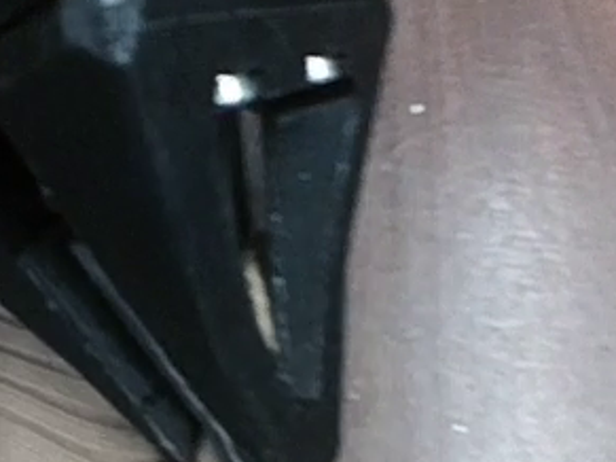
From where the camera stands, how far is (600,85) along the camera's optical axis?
17.2cm

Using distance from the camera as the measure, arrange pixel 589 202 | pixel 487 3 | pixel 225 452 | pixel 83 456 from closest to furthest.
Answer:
pixel 225 452
pixel 83 456
pixel 589 202
pixel 487 3

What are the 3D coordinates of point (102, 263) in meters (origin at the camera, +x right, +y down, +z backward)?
(-0.023, 0.003, -0.079)

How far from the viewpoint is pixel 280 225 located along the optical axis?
0.367 feet

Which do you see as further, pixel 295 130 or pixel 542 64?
pixel 542 64

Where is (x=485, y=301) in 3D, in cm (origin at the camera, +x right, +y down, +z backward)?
(3.7, 1.4, -14.3)

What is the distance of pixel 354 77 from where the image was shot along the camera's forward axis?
0.358ft

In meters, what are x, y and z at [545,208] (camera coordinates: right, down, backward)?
(0.053, -0.006, -0.154)

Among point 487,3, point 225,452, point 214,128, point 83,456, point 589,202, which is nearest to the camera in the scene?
point 214,128

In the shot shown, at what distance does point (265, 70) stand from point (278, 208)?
0.101 feet

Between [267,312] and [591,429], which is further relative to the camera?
[591,429]

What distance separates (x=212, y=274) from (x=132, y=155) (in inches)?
0.74

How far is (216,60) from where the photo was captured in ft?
0.252

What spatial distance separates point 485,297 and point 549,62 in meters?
0.070

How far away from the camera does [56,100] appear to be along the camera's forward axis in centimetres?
6.7

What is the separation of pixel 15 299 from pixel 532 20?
0.148 meters

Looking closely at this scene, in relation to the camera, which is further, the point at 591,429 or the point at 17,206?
the point at 591,429

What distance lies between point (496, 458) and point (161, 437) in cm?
6.6

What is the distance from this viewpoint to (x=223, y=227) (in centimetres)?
8.3

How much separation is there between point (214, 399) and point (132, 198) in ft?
0.104

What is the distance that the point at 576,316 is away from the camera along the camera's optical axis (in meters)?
0.143

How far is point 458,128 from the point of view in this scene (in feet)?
0.530

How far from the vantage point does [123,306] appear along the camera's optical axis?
0.084 meters
